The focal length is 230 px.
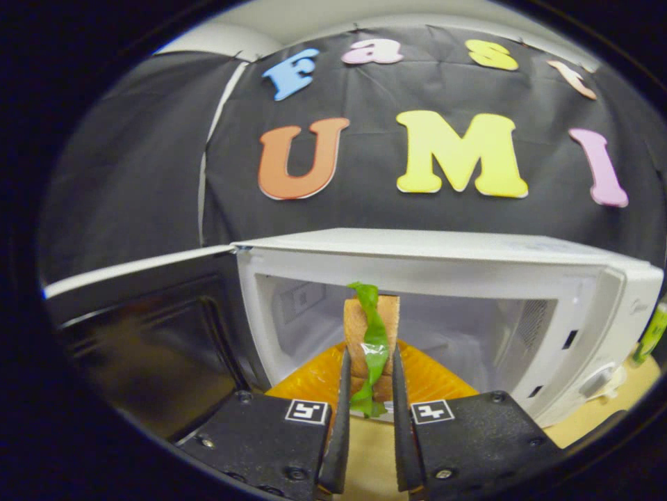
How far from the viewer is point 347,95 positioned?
0.540 meters

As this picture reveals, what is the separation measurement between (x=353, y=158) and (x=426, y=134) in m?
0.225

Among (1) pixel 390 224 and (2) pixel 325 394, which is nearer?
(2) pixel 325 394

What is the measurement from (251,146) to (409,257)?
0.777 m

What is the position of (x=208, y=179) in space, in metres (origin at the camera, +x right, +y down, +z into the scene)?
(-0.510, -0.318, 0.742)

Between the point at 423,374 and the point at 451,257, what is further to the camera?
the point at 451,257

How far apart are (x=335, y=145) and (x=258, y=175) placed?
28.4 cm

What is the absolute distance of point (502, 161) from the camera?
16.27 inches

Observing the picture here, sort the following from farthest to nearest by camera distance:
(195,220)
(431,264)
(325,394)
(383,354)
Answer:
(195,220), (431,264), (383,354), (325,394)

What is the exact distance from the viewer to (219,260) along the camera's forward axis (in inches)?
7.52

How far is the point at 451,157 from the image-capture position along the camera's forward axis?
18.93 inches

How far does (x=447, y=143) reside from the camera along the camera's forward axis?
479mm

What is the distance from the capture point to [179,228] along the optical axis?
64.8cm

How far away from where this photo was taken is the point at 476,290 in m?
0.125

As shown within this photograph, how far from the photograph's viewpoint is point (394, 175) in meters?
0.545

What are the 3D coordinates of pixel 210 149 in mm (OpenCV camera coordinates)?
(-521, -462, 723)

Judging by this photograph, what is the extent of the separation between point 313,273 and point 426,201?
0.459 metres

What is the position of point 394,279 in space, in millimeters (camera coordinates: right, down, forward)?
(43, 23, 150)

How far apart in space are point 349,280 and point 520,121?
714 mm

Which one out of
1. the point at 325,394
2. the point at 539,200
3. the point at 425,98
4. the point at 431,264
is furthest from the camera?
the point at 425,98

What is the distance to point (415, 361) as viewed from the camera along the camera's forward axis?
4.37 inches

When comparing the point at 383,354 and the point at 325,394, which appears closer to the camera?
the point at 325,394

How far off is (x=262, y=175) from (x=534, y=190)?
816mm
